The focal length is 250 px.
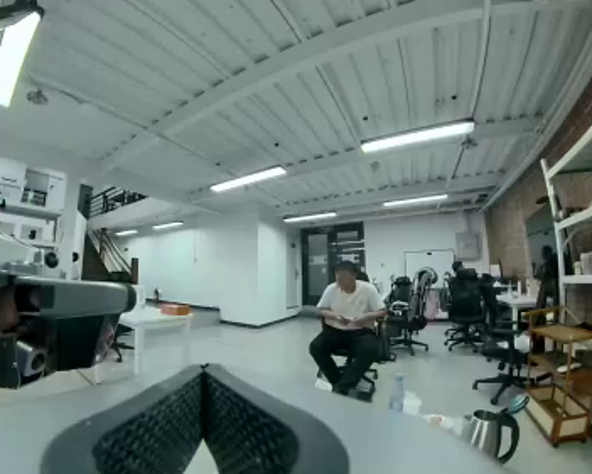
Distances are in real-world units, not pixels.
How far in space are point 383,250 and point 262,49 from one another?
18.269ft

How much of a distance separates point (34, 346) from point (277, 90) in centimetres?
272.3

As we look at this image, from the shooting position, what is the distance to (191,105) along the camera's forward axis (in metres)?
2.267

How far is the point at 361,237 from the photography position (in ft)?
21.928

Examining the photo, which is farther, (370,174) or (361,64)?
(370,174)

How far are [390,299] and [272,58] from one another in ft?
17.054

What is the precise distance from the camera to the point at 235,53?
6.000ft

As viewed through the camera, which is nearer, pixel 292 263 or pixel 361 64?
pixel 361 64

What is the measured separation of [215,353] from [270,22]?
153.43 inches

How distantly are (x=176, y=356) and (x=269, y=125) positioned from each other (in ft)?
10.796

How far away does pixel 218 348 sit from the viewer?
11.976 feet

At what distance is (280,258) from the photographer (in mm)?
6392

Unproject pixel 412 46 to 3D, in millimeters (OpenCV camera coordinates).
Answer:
(1076, -1552, 1911)

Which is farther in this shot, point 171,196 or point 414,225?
point 414,225

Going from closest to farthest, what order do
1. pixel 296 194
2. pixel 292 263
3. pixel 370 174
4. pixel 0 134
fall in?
pixel 0 134 → pixel 370 174 → pixel 296 194 → pixel 292 263

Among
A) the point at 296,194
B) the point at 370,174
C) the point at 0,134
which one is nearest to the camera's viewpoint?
the point at 0,134

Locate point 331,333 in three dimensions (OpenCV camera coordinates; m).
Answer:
(0.365, 0.903, 2.422)

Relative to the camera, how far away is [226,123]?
9.269 feet

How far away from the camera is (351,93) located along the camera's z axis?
2.528 metres

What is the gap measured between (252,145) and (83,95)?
86.57 inches

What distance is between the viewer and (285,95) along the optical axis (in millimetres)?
2466

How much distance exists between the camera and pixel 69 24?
1.044 metres

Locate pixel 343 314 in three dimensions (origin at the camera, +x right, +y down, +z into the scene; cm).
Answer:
(47.7, 74.1, 250.5)
